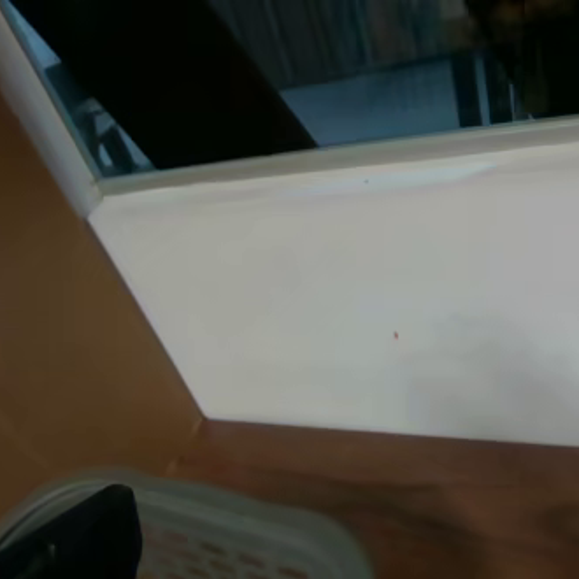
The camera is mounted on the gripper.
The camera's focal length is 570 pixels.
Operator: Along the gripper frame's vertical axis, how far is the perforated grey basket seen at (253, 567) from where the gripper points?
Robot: down by 25.6 cm
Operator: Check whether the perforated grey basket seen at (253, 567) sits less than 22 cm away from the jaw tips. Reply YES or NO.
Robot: NO
